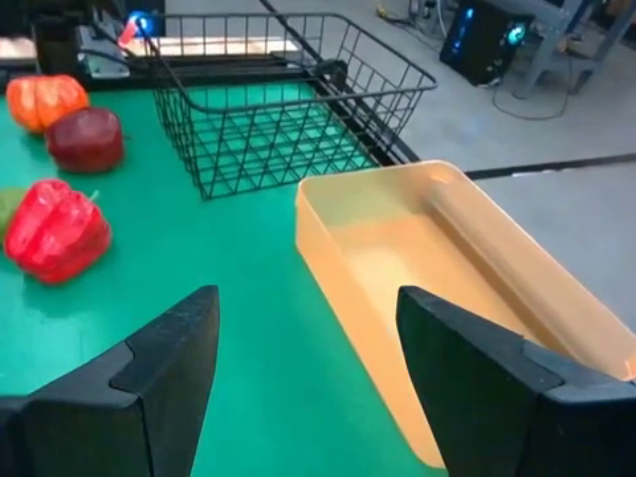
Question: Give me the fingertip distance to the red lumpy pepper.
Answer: 28.6 cm

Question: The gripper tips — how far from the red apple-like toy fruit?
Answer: 39.3 cm

